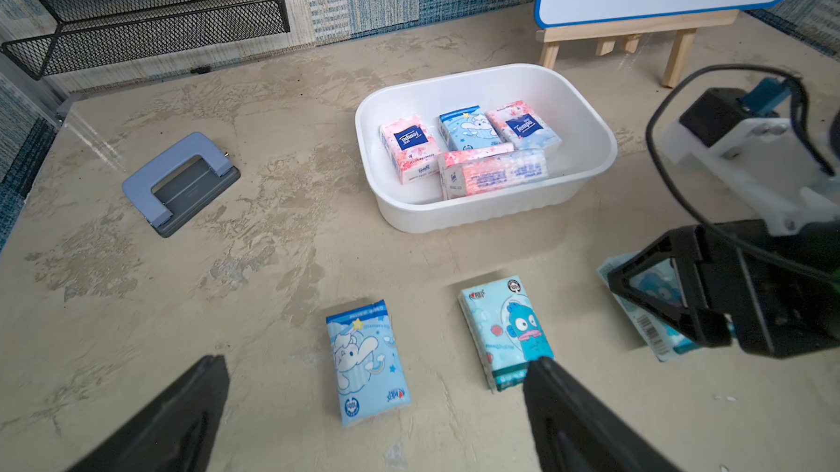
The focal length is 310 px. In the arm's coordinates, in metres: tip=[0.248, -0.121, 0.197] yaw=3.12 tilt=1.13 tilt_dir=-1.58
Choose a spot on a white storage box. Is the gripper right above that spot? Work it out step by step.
White storage box: pixel (415, 210)
Where the gripper would land: (388, 421)
Gap right in the picture ≈ 0.026 m
Gap up in the picture ≈ 0.133 m
Picture right, in the arm's axes = (cos(yaw), sin(yaw)) = (cos(3.12), sin(3.12)) = (-1.000, 0.022)
Picture up, in the arm's axes = (-sin(yaw), cos(yaw)) = (-0.022, -1.000)
Move = gap right × picture right + gap up × picture up = 0.026 × (-1.000, 0.022) + 0.133 × (-0.022, -1.000) = (-0.029, -0.132) m
Target = tip + move = (0.248, -0.121) + (-0.029, -0.132) = (0.219, -0.253) m
Distance to move = √((-0.029)² + (-0.132)²) = 0.135 m
Lined up (within 0.02 m)? 0.135 ≥ 0.02, so no
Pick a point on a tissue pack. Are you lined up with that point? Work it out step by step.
Tissue pack: pixel (497, 308)
Where the gripper would land: (388, 421)
Gap right in the picture ≈ 0.089 m
Gap up in the picture ≈ 0.069 m
Picture right, in the arm's axes = (cos(yaw), sin(yaw)) = (cos(3.12), sin(3.12)) = (-1.000, 0.022)
Picture up, in the arm's axes = (-sin(yaw), cos(yaw)) = (-0.022, -1.000)
Move = gap right × picture right + gap up × picture up = 0.089 × (-1.000, 0.022) + 0.069 × (-0.022, -1.000) = (-0.091, -0.067) m
Target = tip + move = (0.248, -0.121) + (-0.091, -0.067) = (0.157, -0.188) m
Distance to move = √((-0.091)² + (-0.067)²) = 0.113 m
Lined up (within 0.02 m)? 0.113 ≥ 0.02, so no
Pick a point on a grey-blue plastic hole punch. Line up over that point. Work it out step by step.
Grey-blue plastic hole punch: pixel (170, 204)
Where the gripper would land: (388, 421)
Gap right in the picture ≈ -0.237 m
Gap up in the picture ≈ 0.188 m
Picture right, in the arm's axes = (cos(yaw), sin(yaw)) = (cos(3.12), sin(3.12)) = (-1.000, 0.022)
Picture up, in the arm's axes = (-sin(yaw), cos(yaw)) = (-0.022, -1.000)
Move = gap right × picture right + gap up × picture up = -0.237 × (-1.000, 0.022) + 0.188 × (-0.022, -1.000) = (0.233, -0.193) m
Target = tip + move = (0.248, -0.121) + (0.233, -0.193) = (0.481, -0.314) m
Distance to move = √(0.233² + (-0.193)²) = 0.303 m
Already lined up (within 0.02 m)? 0.303 ≥ 0.02, so no
